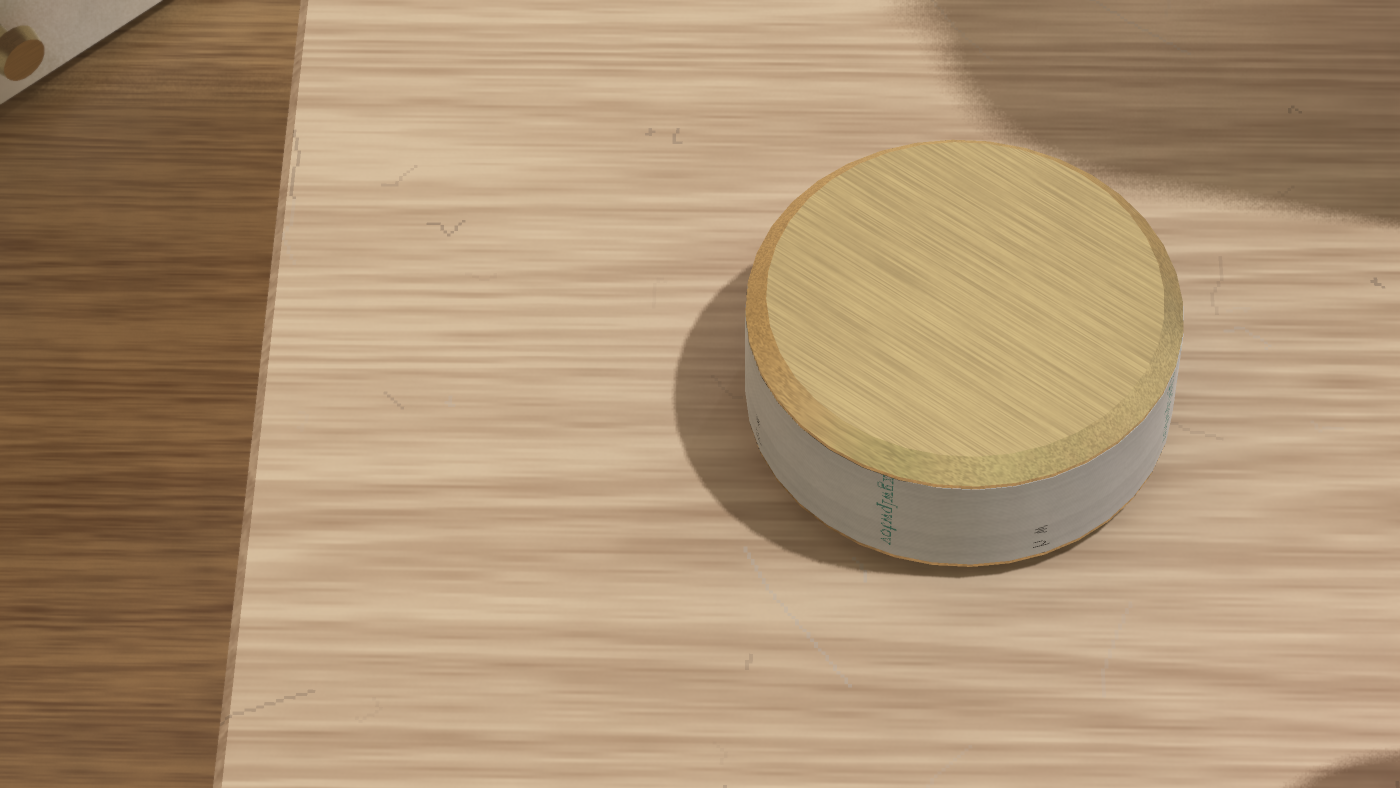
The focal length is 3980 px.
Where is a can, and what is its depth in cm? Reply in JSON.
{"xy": [962, 352], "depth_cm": 76.1}
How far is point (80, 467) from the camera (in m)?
1.85
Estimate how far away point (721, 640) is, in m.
0.77
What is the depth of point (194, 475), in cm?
184.3
